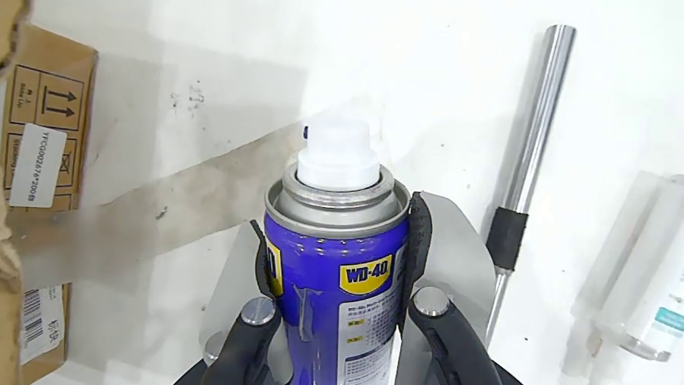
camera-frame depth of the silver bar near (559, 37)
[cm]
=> 19.3
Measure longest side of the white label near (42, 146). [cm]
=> 4.9
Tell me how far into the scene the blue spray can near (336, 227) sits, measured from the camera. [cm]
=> 8.4
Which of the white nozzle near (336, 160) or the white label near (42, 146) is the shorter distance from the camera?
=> white nozzle
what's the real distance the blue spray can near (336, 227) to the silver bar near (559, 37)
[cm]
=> 18.4
